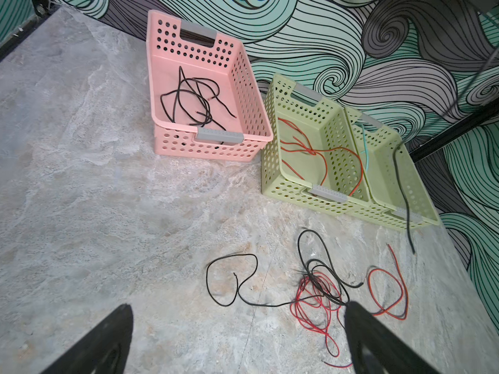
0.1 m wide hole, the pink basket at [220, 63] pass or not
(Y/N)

N.

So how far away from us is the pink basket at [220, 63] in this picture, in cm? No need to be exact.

54 cm.

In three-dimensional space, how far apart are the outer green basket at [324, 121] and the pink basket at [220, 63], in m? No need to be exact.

0.32 m.

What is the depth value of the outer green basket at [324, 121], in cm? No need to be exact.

59 cm.

